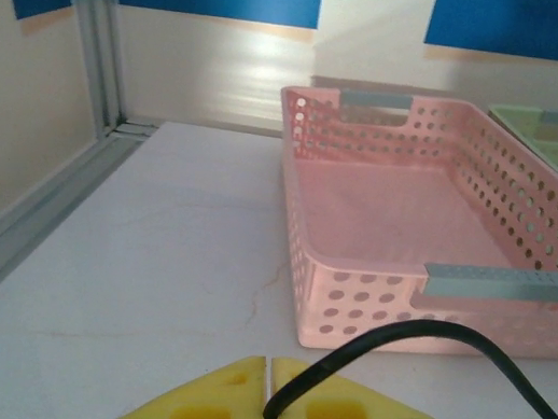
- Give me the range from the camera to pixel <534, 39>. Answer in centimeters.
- 47.7cm
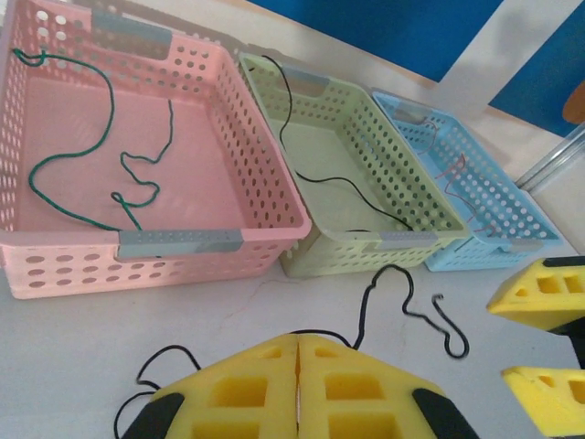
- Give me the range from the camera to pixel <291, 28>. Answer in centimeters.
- 48.7cm
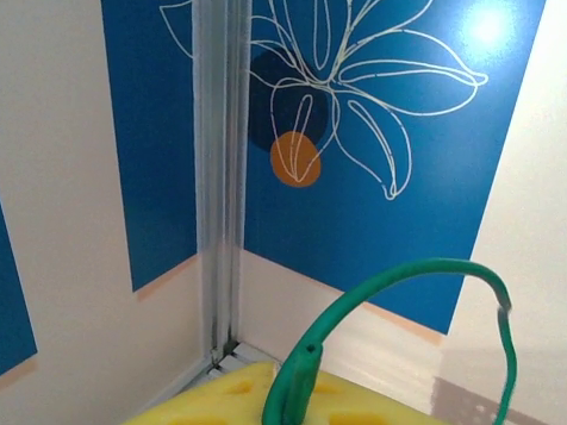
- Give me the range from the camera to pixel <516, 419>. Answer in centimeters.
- 45.0cm
